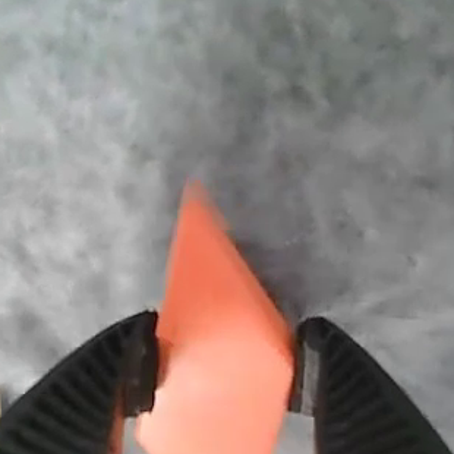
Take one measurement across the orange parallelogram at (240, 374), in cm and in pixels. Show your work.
Physical span ≈ 2.4 cm
Endpoints: (161, 359), (289, 384)
Apparent span = sqrt((289 - 161)^2 + (384 - 359)^2) = 130 px
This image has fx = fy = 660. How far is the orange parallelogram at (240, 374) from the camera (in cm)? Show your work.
Depth = focal length * physical span / apparent span = 660 * 2.4 / 130 = 12.2 cm
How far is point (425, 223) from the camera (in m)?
0.12
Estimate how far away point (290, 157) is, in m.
0.12
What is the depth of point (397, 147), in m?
0.11
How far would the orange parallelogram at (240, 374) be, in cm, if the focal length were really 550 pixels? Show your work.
Depth = focal length * physical span / apparent span = 550 * 2.4 / 130 = 10.2 cm
